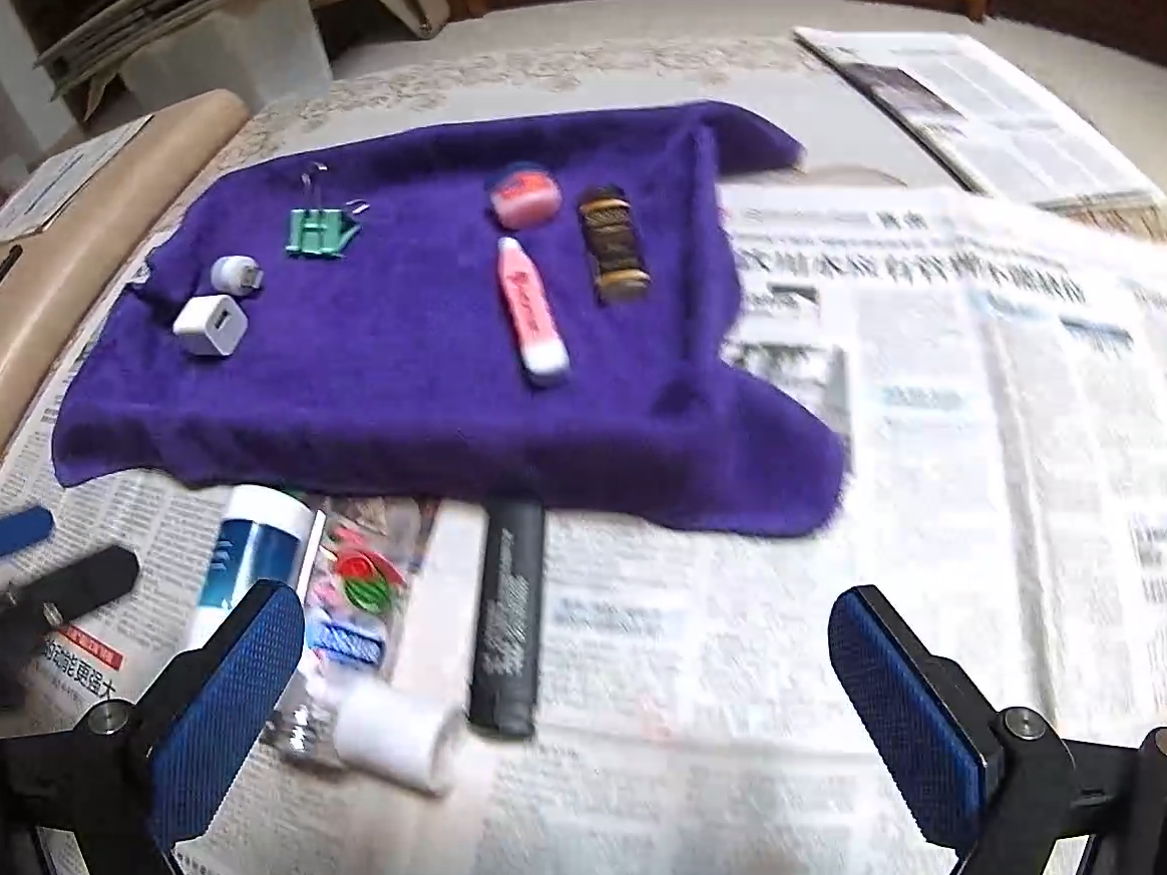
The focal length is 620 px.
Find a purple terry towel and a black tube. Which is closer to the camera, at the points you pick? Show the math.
Purple terry towel: at (373, 375), depth ≈ 26.6 cm
Black tube: at (501, 710), depth ≈ 16.7 cm
Depths: 16.7 < 26.6
Closer: black tube
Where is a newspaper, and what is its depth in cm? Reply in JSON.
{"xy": [1064, 497], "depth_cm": 17.4}
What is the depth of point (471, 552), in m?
0.21
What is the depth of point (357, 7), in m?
1.87
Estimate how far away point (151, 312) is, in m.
0.31
